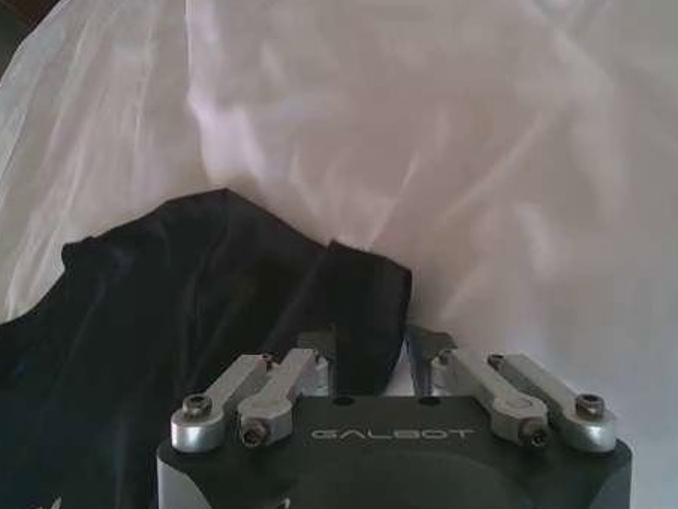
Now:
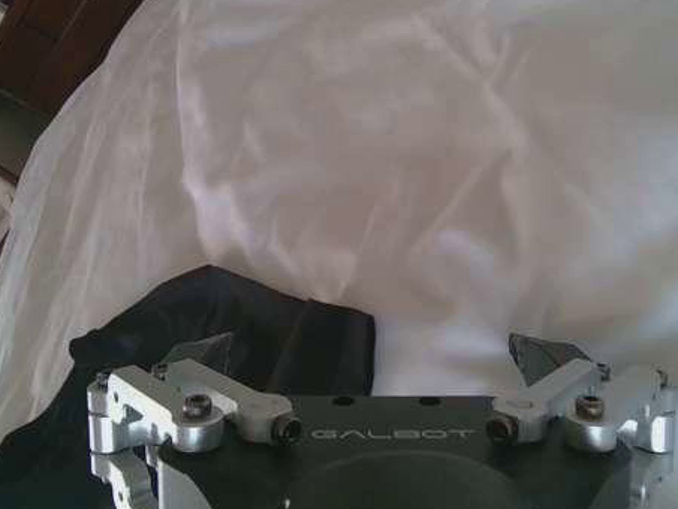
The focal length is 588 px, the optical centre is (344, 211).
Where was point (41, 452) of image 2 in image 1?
[16, 366]
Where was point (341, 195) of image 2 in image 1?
[376, 132]
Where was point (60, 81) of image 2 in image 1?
out of view
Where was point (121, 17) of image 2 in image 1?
out of view
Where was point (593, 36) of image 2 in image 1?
out of view
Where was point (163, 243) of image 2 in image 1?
[163, 163]
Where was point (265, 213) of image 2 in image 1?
[285, 143]
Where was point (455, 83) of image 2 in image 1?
[520, 23]
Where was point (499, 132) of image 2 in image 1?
[573, 81]
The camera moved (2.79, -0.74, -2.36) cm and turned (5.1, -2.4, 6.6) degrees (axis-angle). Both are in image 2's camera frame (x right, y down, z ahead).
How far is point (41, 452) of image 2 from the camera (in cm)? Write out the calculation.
Same point in image 1: (16, 366)
Lens distortion: small
With the camera's turn undone = (16, 366) rotated by (-5.1, 2.4, -6.6) degrees = (61, 455)
Parallax in x = 61 - 41 = 20 px
Pixels from centre = 61 - 344 = -283 px
Depth = (focal length * move right - pixels from centre * move ahead) / parallax = (588 * 2.79 - (-283) * (-2.36)) / 20 = (1640.52 - 667.88) / 20 = 972.64 / 20 = 48.6 cm
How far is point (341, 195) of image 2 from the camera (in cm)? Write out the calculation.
Same point in image 1: (376, 132)
Lens distortion: small
With the camera's turn undone = (376, 132) rotated by (-5.1, 2.4, -6.6) degrees = (394, 180)
Parallax in x = 394 - 341 = 53 px
Pixels from centre = 394 - 344 = 50 px
Depth = (focal length * move right - pixels from centre * move ahead) / parallax = (588 * 2.79 - 50 * (-2.36)) / 53 = (1640.52 - (-118)) / 53 = 1758.52 / 53 = 33.2 cm
